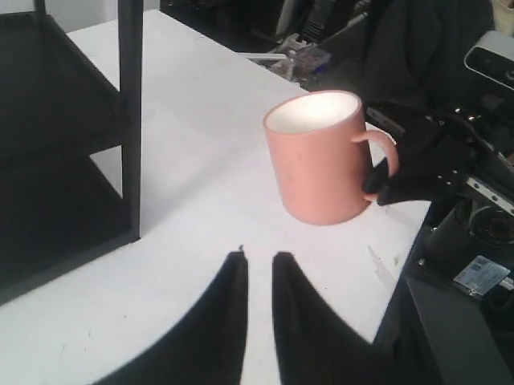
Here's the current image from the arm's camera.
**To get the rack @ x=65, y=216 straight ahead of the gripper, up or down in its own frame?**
down

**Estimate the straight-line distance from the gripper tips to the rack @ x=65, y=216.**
about 427 mm

